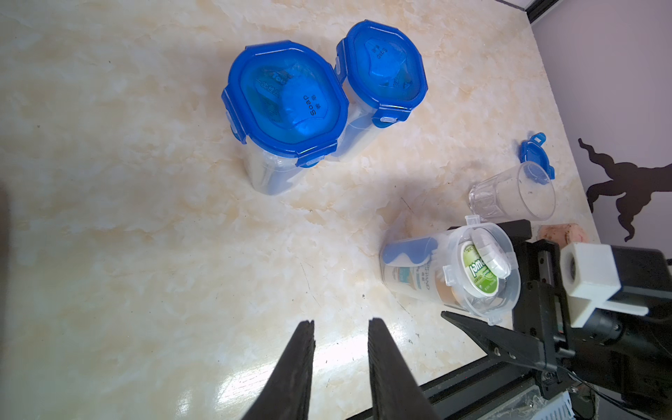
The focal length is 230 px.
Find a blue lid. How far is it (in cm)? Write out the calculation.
Location: (283, 97)
Edge pixels: (228, 76), (345, 124)
Size in pixels = sqrt((345 - 228)^2 + (124 - 76)^2) = 126 px
True size: about 8.4 cm
Depth = focal length * true size / size in pixels = 230 * 8.4 / 126 = 15.3 cm
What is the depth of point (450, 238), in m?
0.22
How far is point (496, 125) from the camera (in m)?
0.48
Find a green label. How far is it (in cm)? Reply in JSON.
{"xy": [479, 274], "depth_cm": 20.1}
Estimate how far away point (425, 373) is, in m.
0.32
